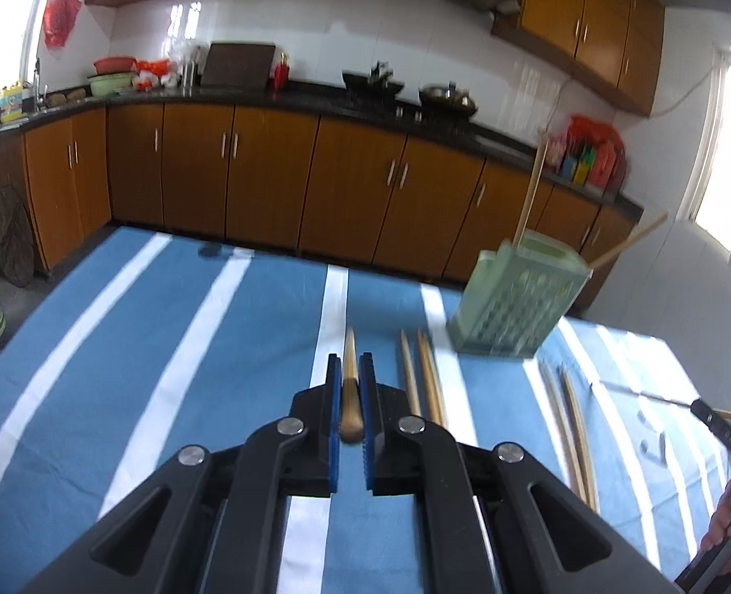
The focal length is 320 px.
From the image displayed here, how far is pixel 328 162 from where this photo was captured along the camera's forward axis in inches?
50.03

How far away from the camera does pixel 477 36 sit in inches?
51.43

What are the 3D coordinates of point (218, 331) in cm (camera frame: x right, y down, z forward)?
(-14.4, 3.5, 29.1)

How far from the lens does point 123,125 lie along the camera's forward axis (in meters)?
1.061

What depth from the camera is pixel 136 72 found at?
1184mm

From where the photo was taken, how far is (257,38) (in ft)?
4.273

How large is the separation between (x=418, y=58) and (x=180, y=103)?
127.8 centimetres

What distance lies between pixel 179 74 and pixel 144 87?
230mm

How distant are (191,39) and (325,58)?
0.860 m

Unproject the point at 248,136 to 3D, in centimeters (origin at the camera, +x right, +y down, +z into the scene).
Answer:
(-49.7, -68.4, 117.7)

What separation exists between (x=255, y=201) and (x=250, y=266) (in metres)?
1.120

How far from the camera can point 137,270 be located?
319 millimetres

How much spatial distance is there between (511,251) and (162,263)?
39.8 centimetres

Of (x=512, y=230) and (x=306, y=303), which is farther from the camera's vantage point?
(x=512, y=230)

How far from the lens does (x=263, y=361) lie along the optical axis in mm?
280

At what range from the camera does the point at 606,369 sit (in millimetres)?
402

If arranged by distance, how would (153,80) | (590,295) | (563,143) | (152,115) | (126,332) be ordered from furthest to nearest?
(590,295)
(563,143)
(153,80)
(152,115)
(126,332)

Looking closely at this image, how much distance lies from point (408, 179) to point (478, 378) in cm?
116.4

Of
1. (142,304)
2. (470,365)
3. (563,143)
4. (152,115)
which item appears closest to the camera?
(142,304)

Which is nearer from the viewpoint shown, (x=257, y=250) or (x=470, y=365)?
(x=470, y=365)

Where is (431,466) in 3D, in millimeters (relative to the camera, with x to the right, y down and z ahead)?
(15, 37, 61)

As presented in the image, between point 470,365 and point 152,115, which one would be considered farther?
point 152,115

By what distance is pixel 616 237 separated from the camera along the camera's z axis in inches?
57.61
